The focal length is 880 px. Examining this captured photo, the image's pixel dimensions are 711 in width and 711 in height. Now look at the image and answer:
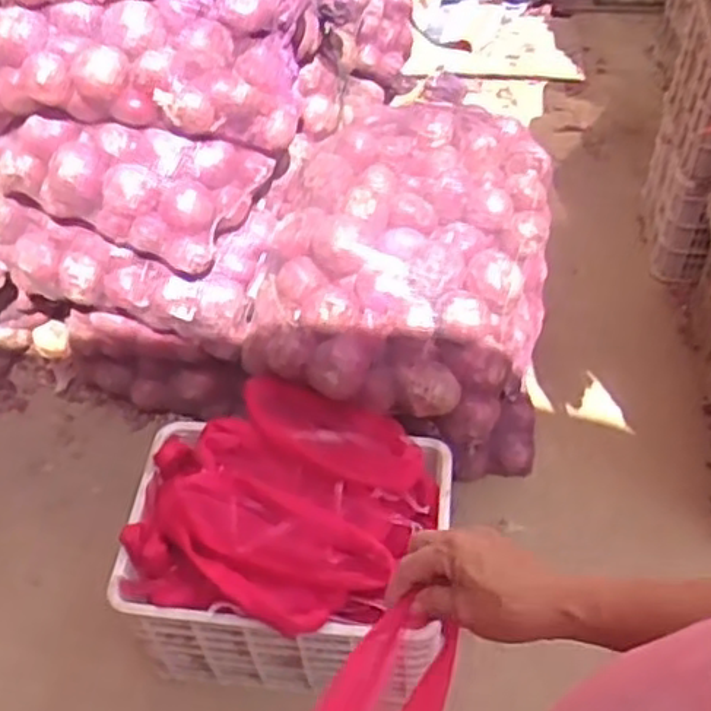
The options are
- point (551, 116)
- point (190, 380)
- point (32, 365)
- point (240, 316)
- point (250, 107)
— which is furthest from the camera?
point (551, 116)

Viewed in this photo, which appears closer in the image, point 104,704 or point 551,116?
point 104,704

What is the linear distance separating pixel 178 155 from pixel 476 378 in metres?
0.603

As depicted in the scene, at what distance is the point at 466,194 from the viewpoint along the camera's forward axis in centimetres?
147.8

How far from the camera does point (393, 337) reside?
1.416 meters

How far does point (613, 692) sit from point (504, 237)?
3.791ft

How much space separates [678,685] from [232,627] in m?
1.047

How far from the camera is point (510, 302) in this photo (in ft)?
4.626

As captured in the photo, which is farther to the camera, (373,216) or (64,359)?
(64,359)

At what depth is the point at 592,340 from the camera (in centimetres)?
187.4

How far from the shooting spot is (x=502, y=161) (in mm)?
1518

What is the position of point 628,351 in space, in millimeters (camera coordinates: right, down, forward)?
(573, -9, 1851)

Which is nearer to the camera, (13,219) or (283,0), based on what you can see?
(283,0)

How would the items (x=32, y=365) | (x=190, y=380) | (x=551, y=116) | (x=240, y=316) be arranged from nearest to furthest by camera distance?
(x=240, y=316), (x=190, y=380), (x=32, y=365), (x=551, y=116)

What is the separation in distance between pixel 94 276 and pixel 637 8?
1704 millimetres

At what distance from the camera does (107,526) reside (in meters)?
1.640

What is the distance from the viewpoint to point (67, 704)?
1.481 meters

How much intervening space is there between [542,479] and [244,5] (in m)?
1.010

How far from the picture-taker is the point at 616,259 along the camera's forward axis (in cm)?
197.9

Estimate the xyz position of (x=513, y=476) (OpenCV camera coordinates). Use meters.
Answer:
(0.303, 0.233, 1.696)

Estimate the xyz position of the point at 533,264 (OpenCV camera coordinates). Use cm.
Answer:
(31.9, -16.2, 157.3)

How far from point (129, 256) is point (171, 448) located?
346mm

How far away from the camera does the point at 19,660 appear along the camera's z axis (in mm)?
1545
